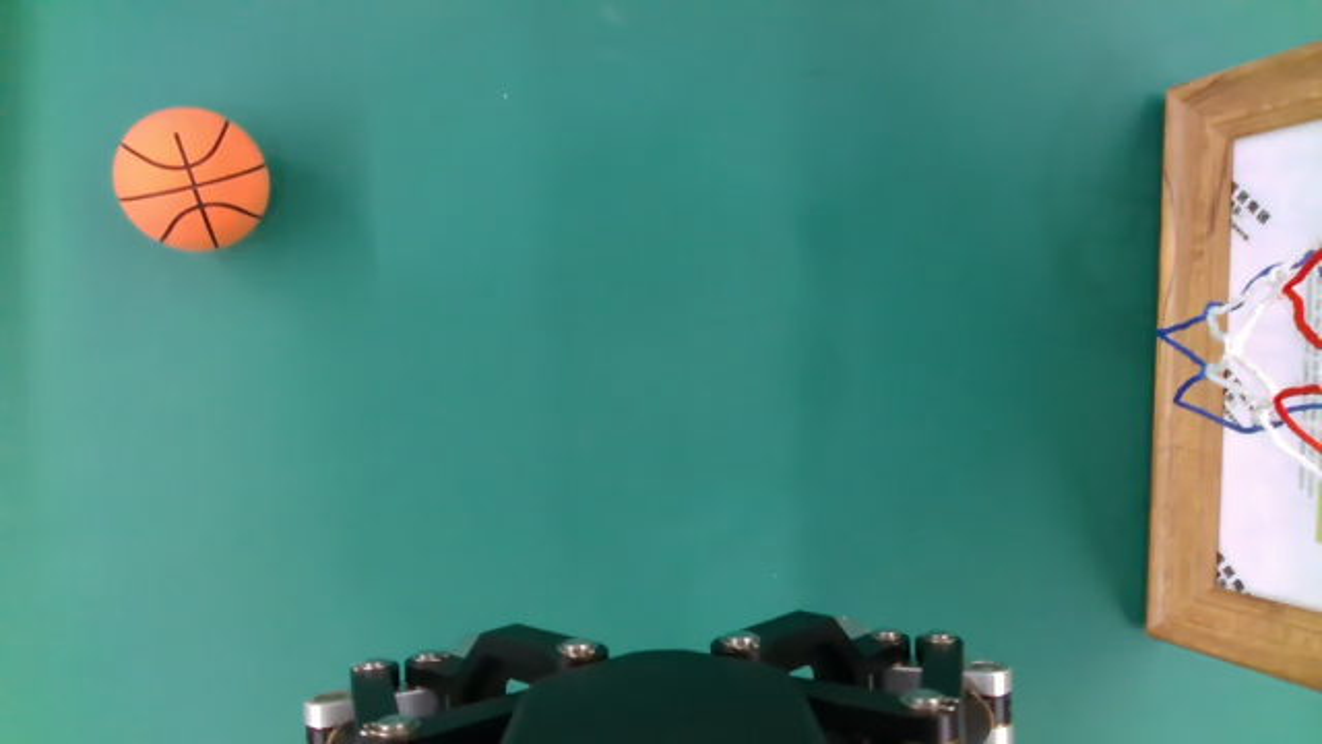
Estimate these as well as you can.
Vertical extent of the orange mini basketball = 5.6 cm
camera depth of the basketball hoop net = 40.7 cm
